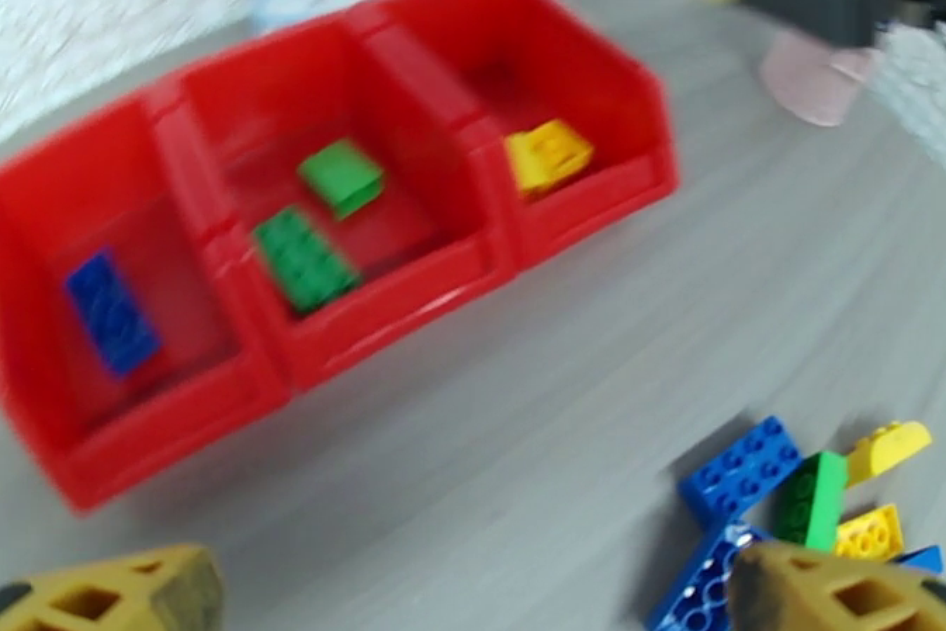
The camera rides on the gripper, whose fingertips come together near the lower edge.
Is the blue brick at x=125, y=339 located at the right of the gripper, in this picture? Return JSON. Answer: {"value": false}
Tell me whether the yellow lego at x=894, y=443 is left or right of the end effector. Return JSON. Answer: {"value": "right"}
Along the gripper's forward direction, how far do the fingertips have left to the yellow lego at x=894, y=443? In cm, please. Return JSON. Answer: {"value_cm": 13.1}
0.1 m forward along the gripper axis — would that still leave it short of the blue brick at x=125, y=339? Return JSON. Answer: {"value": true}
